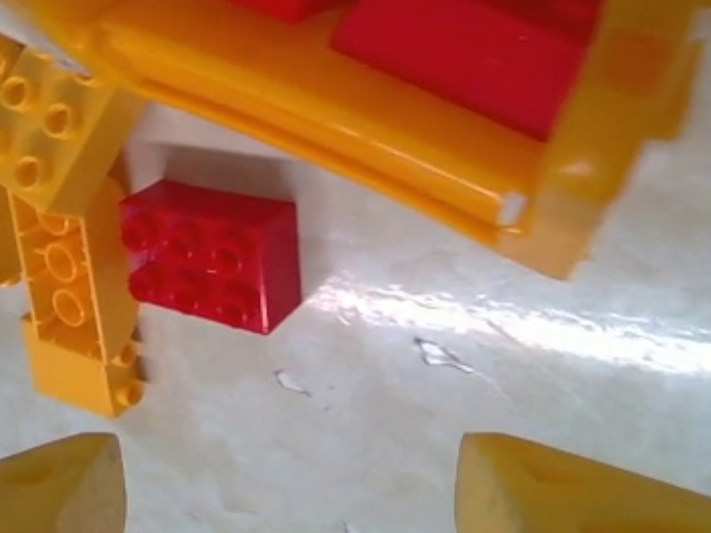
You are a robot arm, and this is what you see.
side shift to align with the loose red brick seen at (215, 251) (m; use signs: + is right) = -0.019
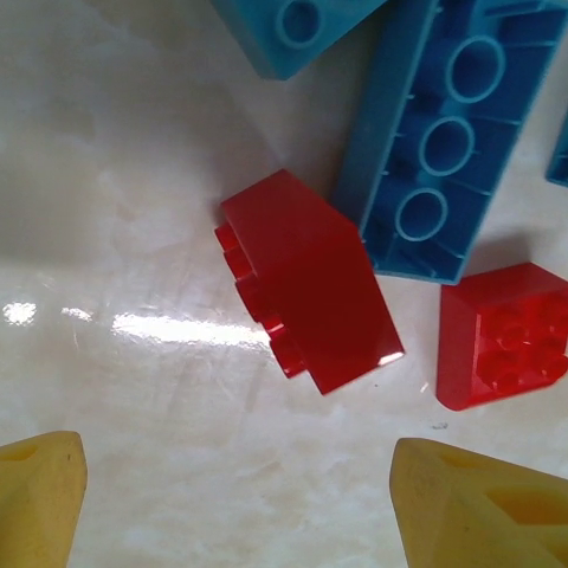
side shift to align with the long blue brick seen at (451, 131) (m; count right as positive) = 0.048
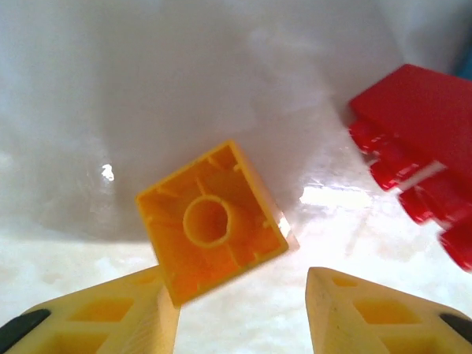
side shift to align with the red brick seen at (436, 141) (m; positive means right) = 0.037
